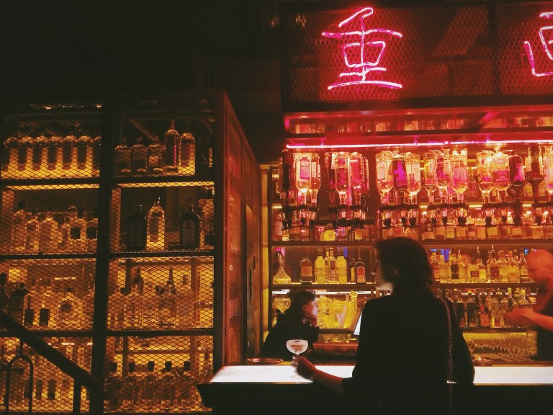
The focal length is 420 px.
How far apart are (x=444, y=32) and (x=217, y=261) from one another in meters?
2.34

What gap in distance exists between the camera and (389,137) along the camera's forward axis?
9.72 ft

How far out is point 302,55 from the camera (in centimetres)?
293

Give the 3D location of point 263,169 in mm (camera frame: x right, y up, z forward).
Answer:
(-153, 460, 5055)

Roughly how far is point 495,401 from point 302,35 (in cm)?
251

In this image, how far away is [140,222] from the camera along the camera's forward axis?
2.86 m

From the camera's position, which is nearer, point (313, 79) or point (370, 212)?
point (313, 79)

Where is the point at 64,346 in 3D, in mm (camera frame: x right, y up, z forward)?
(-1493, -976, 2928)

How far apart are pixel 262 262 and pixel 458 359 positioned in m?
3.16

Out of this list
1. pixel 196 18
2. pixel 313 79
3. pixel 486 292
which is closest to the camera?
pixel 313 79

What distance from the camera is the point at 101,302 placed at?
8.95 feet

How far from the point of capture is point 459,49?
3.36 meters

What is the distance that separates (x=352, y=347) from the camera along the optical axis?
2713 millimetres

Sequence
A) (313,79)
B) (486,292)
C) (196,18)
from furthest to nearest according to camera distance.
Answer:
(486,292)
(196,18)
(313,79)

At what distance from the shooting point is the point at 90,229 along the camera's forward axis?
9.52 ft

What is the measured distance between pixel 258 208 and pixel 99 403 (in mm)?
2654

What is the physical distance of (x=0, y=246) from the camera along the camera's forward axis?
2973 mm

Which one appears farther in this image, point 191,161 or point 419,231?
point 419,231

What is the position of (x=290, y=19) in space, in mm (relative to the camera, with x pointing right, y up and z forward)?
(99, 1325, 2938)

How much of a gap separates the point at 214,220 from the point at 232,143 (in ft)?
2.62

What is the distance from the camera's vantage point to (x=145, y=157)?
300 cm

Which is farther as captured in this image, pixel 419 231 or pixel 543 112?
pixel 419 231

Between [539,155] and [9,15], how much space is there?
4038 mm
